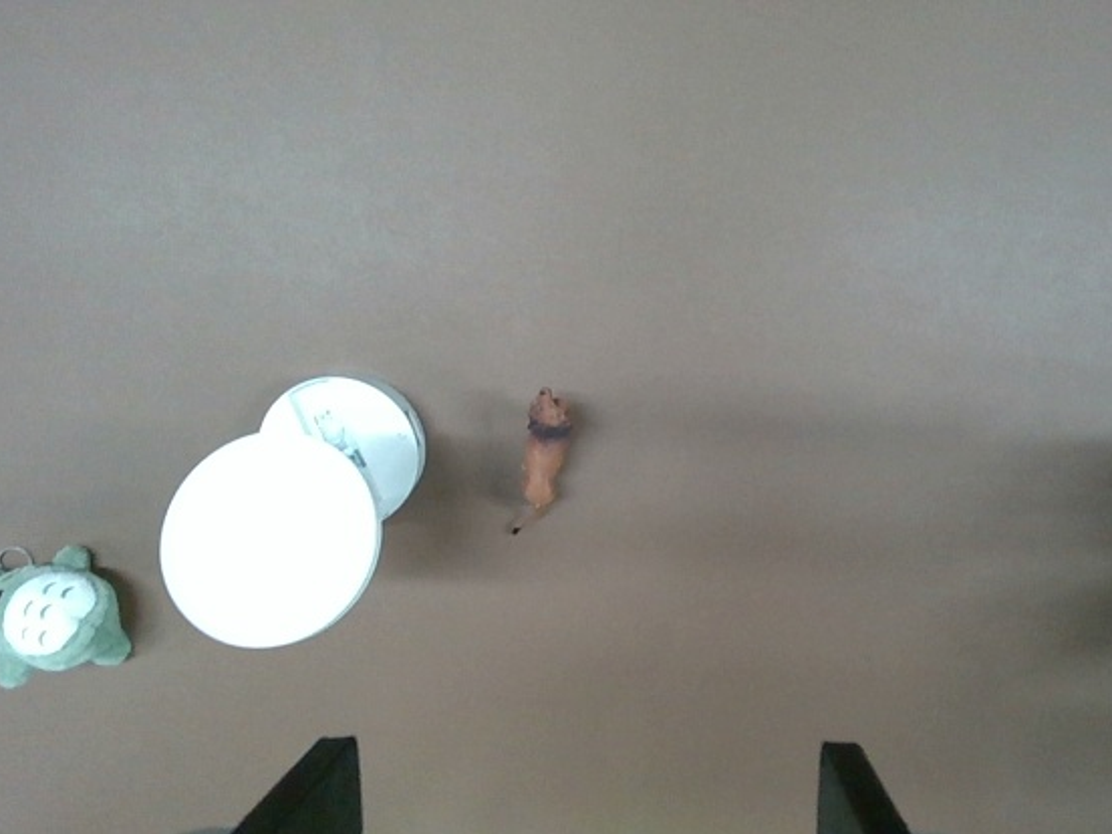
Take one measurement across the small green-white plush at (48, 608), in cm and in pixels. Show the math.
True span ≈ 8.3 cm
Opposite edges: (38, 564), (63, 670)
Apparent span = sqrt((63 - 38)^2 + (670 - 564)^2) = 109 px
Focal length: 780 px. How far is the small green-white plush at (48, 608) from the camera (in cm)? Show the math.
Distance from the camera = focal length * true span / apparent span = 780 * 8.3 / 109 = 59.4 cm
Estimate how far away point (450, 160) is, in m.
0.58
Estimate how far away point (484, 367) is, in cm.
61.7
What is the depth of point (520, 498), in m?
0.65
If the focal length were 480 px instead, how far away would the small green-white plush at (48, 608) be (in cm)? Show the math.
Distance from the camera = focal length * true span / apparent span = 480 * 8.3 / 109 = 36.6 cm
